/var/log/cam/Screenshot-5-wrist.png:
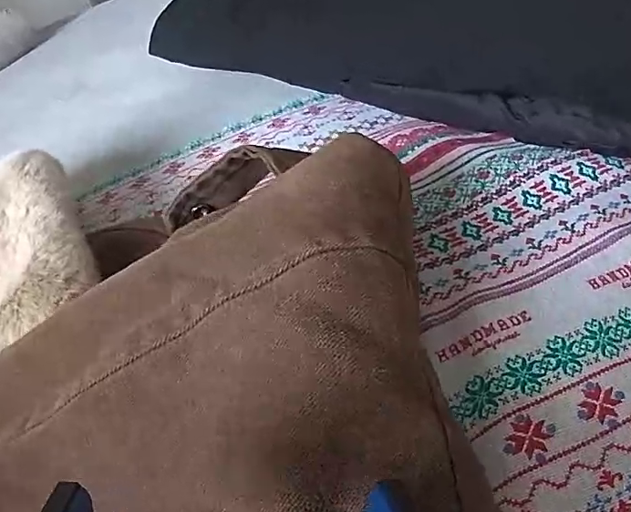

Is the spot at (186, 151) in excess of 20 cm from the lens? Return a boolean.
true
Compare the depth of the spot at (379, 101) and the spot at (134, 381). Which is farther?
the spot at (379, 101)
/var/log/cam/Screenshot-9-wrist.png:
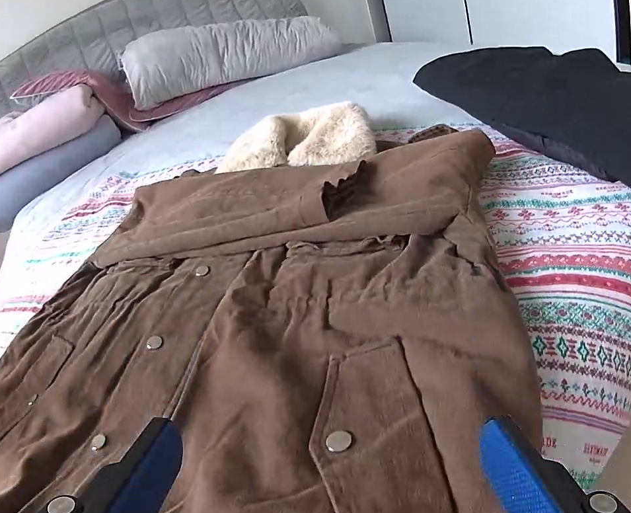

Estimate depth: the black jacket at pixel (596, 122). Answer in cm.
42.4 cm
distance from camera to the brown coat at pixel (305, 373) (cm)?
26.1 cm
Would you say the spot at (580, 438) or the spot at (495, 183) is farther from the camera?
the spot at (495, 183)
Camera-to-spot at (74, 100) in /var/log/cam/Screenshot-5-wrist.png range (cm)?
69.8 cm
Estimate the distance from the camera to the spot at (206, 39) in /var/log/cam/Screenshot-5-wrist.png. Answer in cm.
47.4 cm
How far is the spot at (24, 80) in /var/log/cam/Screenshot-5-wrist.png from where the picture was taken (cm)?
95.7 cm
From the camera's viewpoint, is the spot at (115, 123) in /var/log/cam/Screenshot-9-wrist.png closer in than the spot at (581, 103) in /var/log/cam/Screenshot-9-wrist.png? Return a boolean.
false
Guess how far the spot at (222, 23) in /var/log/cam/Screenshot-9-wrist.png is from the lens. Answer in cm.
148.6 cm
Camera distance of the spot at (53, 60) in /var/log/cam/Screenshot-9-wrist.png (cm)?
142.3 cm
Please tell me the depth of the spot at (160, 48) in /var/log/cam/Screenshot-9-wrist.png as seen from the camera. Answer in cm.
132.6 cm
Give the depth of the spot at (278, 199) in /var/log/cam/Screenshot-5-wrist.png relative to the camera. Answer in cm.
20.8 cm
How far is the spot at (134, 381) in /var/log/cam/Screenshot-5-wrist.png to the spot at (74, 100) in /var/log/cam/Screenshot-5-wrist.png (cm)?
63.9 cm
